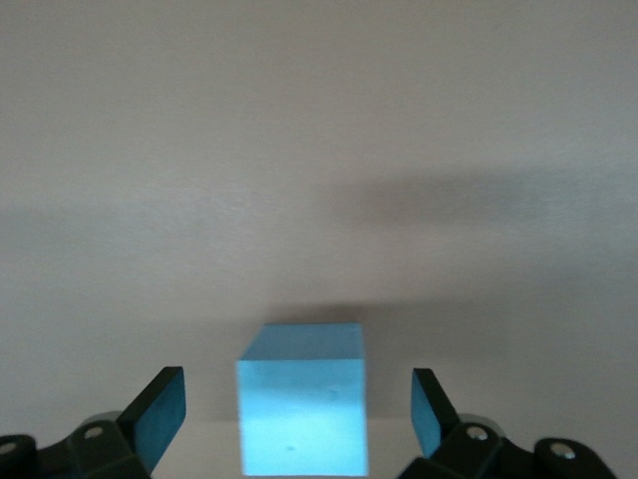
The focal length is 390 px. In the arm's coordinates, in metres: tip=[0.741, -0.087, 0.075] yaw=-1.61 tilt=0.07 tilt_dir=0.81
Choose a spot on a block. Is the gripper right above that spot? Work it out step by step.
Block: pixel (300, 371)
Spot straight below the gripper: (302, 372)
Error right in the image ~ -0.001 m
Error up in the image ~ 0.000 m
Image right, in the arm's axes = (cos(yaw), sin(yaw)) = (cos(-1.61), sin(-1.61)) = (-0.039, -0.999)
Image up, in the arm's axes = (-sin(yaw), cos(yaw)) = (0.999, -0.039)
Move = error right * image right + error up * image up = -0.001 * (-0.039, -0.999) + 0.000 * (0.999, -0.039) = (0.000, 0.001) m
Goal = tip + move = (0.741, -0.087) + (0.000, 0.001) = (0.741, -0.086) m
Distance to move = sqrt(0.000**2 + 0.001**2) = 0.001 m
Lined up (within 0.02 m)? 0.001 < 0.02, so yes
